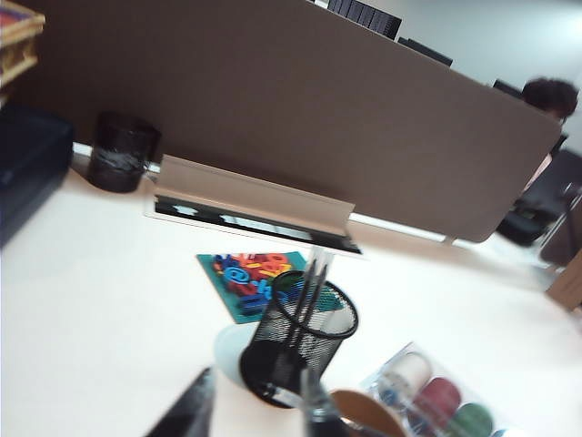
> Align with the pen container at pixel (302, 330): left or right? Format: JSON
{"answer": "right"}
